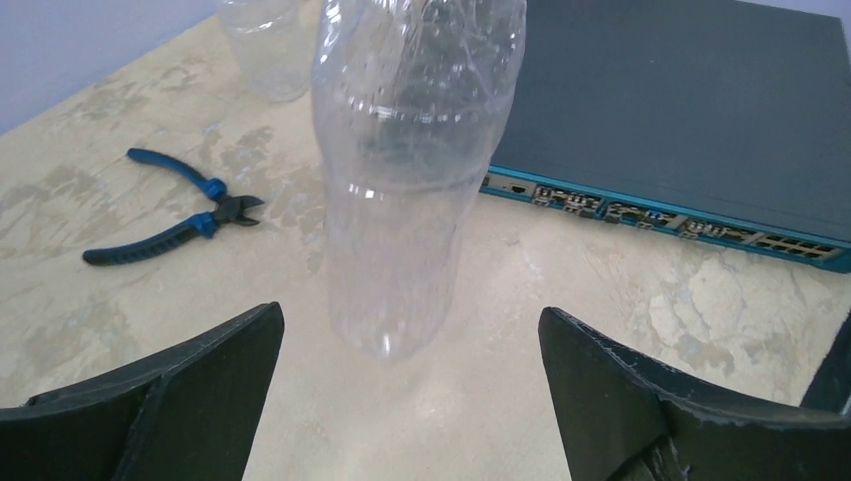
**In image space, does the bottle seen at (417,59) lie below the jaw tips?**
No.

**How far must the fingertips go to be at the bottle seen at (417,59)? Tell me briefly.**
80 millimeters from the fingertips.

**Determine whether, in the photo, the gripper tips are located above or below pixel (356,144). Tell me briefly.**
The gripper tips appear below pixel (356,144) in the photo.

